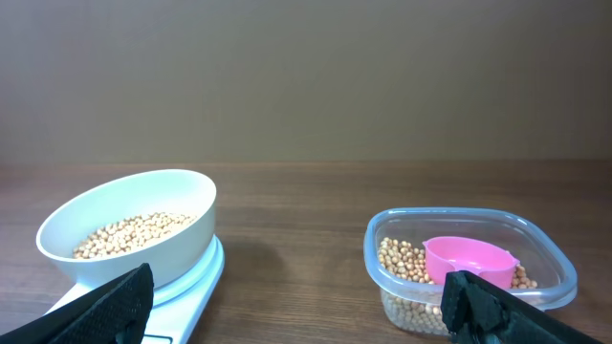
The distance between the lens and pixel <266, 275> is 35.7 centimetres.
Along the depth axis, pixel <387, 171> lies beyond pixel <418, 201> by 9.5 centimetres.
Relative to the camera, pixel <298, 142> sits at a depth of 63.1 centimetres.
The depth of pixel <600, 161> is 54.3 centimetres.
The distance from the camera to pixel <366, 31> comes out to 52.2 centimetres.
The estimated distance from pixel <366, 31> to pixel <266, 275> is 42.2 centimetres.
Pixel <28, 94> appears at a camera distance of 66.7 centimetres.
